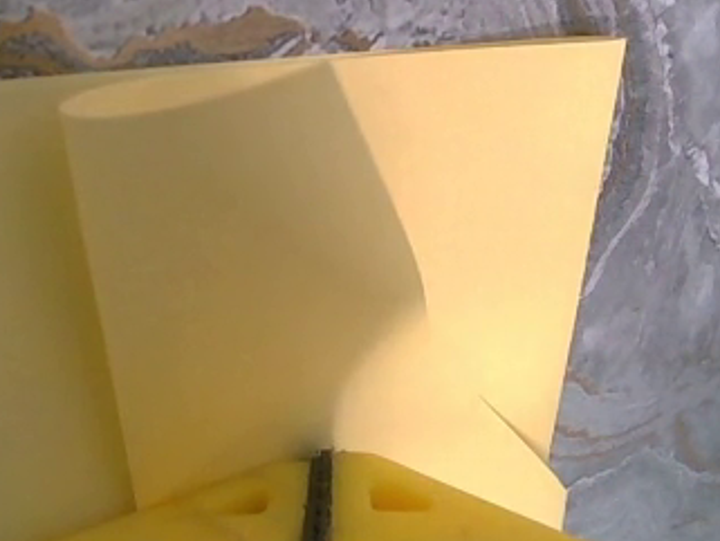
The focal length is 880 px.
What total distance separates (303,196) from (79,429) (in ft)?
0.095

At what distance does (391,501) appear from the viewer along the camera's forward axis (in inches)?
3.21

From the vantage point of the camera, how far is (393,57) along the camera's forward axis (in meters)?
0.082

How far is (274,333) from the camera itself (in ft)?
0.286

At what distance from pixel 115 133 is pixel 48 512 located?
34mm

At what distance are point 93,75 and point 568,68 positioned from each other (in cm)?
6.0

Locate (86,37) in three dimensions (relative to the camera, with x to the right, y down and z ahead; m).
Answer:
(-0.020, -0.017, 0.060)

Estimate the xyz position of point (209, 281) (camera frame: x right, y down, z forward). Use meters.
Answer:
(-0.014, 0.001, 0.079)

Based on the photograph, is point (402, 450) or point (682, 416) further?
point (682, 416)

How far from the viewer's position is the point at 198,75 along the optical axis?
6.9 cm

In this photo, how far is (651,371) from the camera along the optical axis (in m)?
0.147

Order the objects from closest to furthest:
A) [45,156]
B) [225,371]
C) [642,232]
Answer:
[45,156], [225,371], [642,232]

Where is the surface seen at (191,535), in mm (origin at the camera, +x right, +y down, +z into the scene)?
(-14, 21, 73)

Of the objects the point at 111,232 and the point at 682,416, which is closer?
the point at 111,232

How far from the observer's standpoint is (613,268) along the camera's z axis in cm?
12.6

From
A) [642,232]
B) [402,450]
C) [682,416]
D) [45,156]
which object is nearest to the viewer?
[45,156]

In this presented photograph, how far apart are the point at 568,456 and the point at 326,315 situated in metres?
0.061

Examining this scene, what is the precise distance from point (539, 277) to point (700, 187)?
1.52 inches

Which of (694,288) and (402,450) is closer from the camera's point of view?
(402,450)

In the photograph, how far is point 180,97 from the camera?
0.069 m

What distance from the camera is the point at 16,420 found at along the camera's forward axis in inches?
2.82

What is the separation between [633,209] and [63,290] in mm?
83

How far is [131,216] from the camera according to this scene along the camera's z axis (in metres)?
0.071
